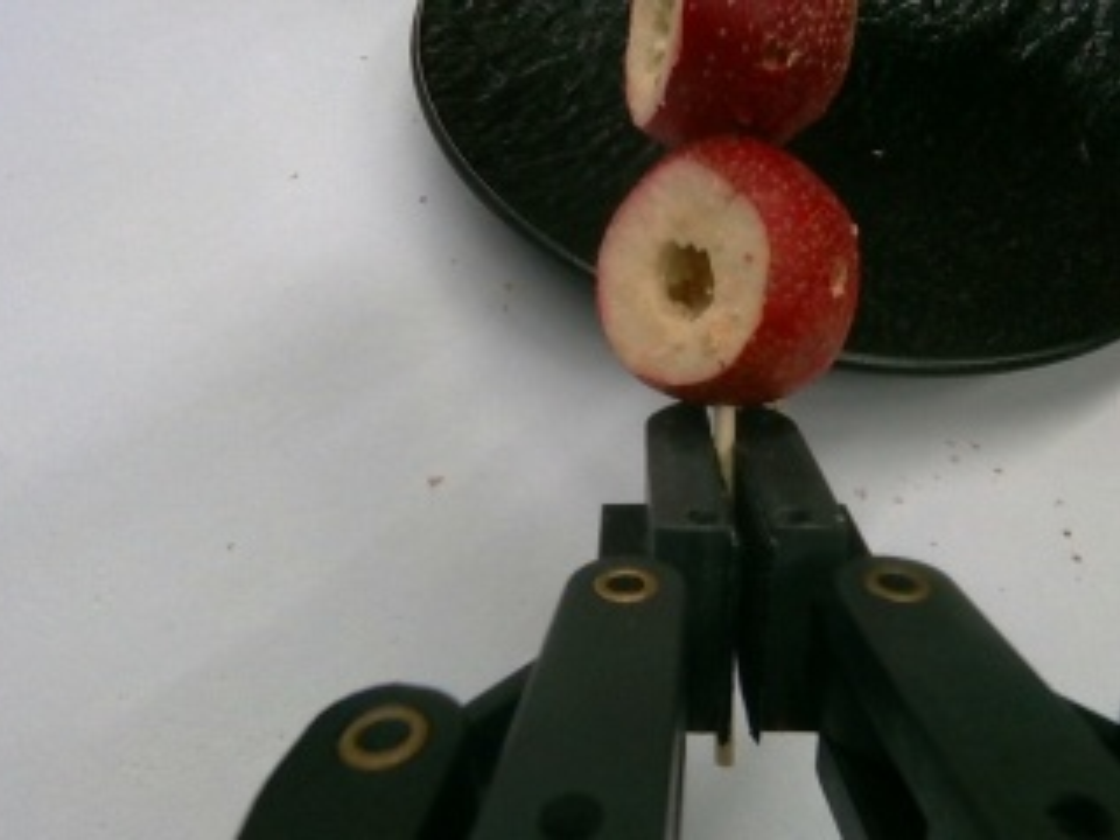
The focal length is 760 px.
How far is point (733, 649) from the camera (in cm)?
8.0
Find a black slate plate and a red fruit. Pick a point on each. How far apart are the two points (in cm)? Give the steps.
Black slate plate: pixel (1023, 148), depth ~ 19.7 cm
Red fruit: pixel (729, 257), depth ~ 8.0 cm
Difference in the image plane ~ 10.7 cm
Depth difference = 19.7 - 8.0 = 11.7 cm
Total distance = sqrt(difference in the image plane**2 + depth difference**2) = sqrt(10.7**2 + 11.7**2) = 15.9 cm
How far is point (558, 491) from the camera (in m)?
0.145
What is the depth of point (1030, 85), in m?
0.212
